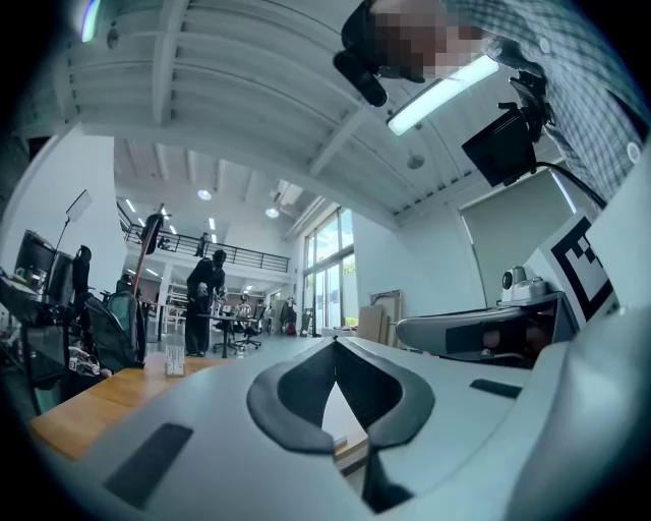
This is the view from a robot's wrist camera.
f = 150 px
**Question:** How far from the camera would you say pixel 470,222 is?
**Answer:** 1.94 m

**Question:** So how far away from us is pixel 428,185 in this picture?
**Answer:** 2.11 m

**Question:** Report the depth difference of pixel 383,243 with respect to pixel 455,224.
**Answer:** 1.05 m

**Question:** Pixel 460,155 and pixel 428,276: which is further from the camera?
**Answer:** pixel 428,276

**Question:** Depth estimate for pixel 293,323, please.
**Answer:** 5.05 m

